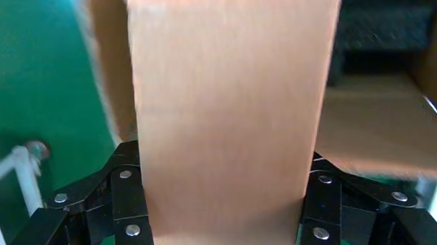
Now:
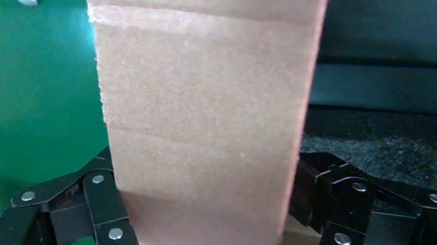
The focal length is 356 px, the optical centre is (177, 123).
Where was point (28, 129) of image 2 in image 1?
[16, 82]
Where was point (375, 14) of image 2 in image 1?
out of view
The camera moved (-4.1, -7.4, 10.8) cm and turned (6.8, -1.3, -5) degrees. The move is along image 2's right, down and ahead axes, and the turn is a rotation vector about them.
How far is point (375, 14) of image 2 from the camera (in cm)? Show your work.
Same point in image 1: out of view, so can't triangulate
Depth ≈ 31.1 cm
